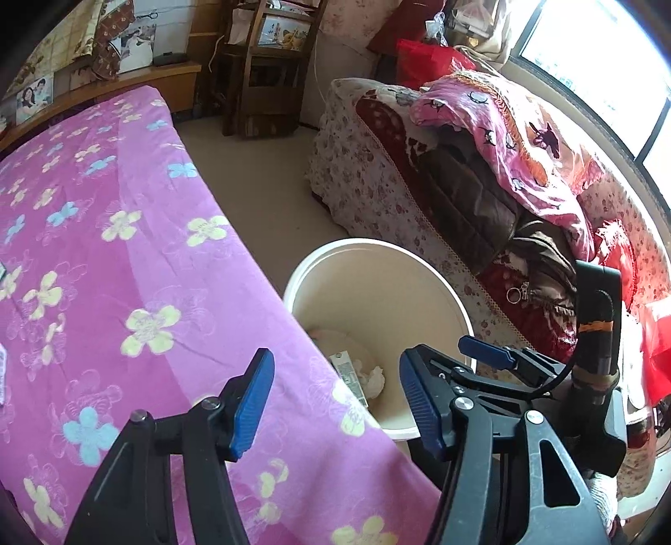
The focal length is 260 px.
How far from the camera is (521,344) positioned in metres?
0.46

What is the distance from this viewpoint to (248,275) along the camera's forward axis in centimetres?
17.4

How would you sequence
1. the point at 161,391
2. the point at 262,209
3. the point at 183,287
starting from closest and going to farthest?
1. the point at 161,391
2. the point at 183,287
3. the point at 262,209

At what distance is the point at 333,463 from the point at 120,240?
0.22 metres

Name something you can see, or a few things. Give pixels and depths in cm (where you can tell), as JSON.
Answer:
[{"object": "bucket", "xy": [453, 302], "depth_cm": 35.3}, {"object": "bed", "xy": [105, 252]}]

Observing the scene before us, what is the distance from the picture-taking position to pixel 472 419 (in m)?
0.06

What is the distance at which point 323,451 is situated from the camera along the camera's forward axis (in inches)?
4.82

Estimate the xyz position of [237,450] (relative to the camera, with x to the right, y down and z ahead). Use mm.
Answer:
(-30, 49, 63)

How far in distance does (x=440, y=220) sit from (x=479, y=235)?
0.09 meters

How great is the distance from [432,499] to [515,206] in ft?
1.93

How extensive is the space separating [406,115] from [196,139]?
108.0cm

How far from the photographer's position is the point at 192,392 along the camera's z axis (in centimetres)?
11.8

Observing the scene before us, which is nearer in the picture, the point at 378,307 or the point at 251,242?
the point at 378,307

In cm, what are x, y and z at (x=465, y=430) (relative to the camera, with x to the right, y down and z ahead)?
(3.9, 4.2, 6.1)

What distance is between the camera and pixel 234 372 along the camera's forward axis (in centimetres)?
13.3

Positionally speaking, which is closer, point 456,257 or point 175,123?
point 456,257

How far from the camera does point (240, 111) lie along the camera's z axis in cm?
96.3

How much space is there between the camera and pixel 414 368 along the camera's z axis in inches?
3.83
